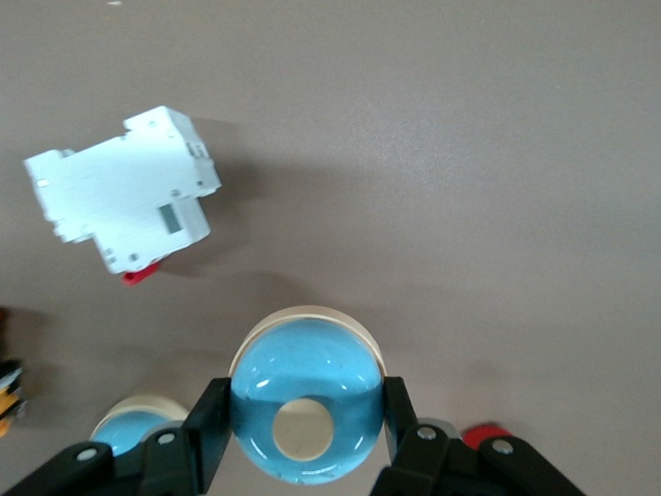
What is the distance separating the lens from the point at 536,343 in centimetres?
25.0

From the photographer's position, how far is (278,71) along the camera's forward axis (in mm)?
217

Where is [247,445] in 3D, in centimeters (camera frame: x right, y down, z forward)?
(-2.9, 6.8, 13.7)

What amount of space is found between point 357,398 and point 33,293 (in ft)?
0.703

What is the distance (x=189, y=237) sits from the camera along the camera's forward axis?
0.199m

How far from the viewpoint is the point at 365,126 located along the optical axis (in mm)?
224

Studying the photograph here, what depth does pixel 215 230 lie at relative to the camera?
0.232 m

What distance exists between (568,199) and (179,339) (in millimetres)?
248

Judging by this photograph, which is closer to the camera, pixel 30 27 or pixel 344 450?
pixel 344 450

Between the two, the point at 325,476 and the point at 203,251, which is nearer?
the point at 325,476

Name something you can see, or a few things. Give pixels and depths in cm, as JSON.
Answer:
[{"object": "blue dome bell", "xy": [307, 382], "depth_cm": 13.2}]

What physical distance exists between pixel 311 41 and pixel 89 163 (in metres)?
0.129

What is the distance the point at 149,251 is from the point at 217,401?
96mm

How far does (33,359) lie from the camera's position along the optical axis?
244mm

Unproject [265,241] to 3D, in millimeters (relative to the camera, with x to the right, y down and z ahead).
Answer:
(-39, -5, 234)

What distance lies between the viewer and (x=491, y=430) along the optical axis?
0.257 m

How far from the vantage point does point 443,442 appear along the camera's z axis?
10.9cm

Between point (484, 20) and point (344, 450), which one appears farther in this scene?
point (484, 20)
